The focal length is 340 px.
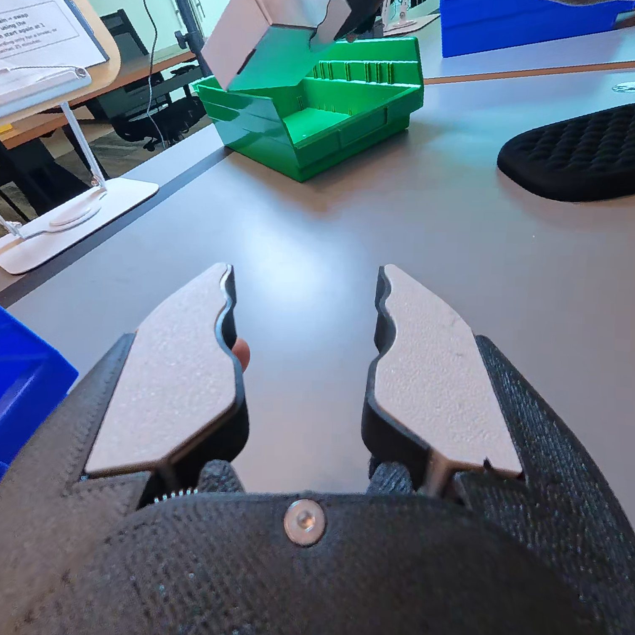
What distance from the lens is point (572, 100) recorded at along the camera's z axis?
1.354 feet

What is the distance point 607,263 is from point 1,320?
387 millimetres

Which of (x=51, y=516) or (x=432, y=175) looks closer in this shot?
(x=51, y=516)

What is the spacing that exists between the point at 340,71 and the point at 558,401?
0.554 metres

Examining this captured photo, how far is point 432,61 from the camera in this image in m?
0.651

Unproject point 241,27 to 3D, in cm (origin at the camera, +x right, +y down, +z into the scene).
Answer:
(-8.7, -33.4, 35.7)

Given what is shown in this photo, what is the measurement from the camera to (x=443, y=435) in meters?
0.069

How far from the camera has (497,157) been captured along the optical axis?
360 mm

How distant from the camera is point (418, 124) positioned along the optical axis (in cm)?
46.5

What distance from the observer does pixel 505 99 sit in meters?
0.459

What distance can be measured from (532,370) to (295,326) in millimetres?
152

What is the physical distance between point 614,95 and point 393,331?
0.531 metres

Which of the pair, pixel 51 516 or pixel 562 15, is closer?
pixel 51 516

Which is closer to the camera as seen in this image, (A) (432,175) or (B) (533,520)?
(B) (533,520)

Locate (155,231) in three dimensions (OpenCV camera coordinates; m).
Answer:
(-0.203, -0.111, 0.407)

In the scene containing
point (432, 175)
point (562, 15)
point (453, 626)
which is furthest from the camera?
point (562, 15)

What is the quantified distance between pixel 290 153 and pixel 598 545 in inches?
16.20

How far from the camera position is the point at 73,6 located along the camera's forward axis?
38.2 cm

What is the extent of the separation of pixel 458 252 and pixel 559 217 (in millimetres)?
88

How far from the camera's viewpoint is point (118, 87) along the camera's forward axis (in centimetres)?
142.8

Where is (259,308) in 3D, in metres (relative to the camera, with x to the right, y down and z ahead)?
(-0.048, -0.011, 0.277)

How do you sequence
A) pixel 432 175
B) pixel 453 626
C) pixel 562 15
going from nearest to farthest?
pixel 453 626
pixel 432 175
pixel 562 15

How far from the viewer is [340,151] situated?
409 millimetres
